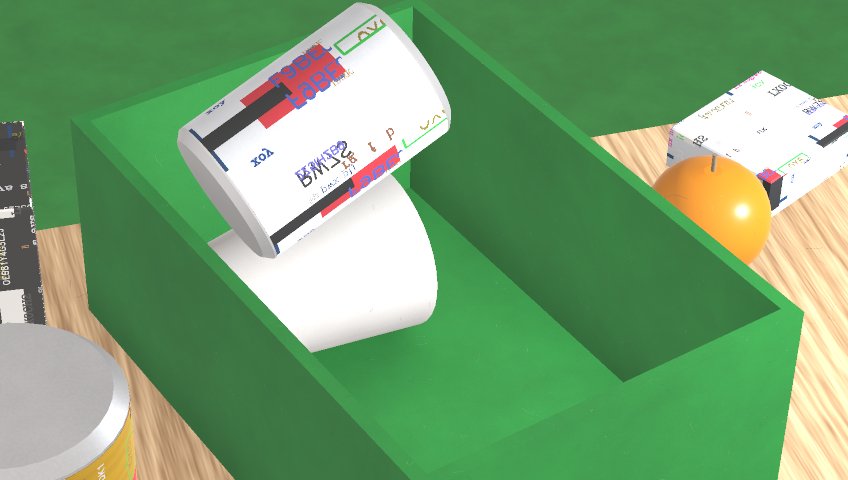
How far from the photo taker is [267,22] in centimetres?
286.0

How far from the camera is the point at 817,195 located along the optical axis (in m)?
1.25

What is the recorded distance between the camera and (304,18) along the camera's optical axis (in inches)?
112.93

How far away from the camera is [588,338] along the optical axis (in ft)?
3.72

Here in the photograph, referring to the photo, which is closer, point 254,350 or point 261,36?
point 254,350

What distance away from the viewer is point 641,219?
1.05 m

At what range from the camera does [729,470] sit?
1.02 meters

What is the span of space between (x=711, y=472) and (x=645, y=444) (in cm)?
5.7

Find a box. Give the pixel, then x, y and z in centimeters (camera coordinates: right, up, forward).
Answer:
(768, 136), at (18.8, 5.7, 124.4)

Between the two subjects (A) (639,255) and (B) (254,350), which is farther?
(A) (639,255)

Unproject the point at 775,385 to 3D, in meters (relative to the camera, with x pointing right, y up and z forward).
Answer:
(0.155, -0.064, 1.003)

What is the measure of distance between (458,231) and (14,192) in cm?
31.3

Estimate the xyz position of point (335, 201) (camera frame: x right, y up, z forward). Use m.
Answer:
(-0.041, 0.018, 1.041)

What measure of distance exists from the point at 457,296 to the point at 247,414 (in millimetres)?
181

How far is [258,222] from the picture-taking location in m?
1.02

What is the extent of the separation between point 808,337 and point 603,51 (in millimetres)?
1692

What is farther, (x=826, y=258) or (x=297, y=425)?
(x=826, y=258)

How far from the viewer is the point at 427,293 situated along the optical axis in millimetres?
1104
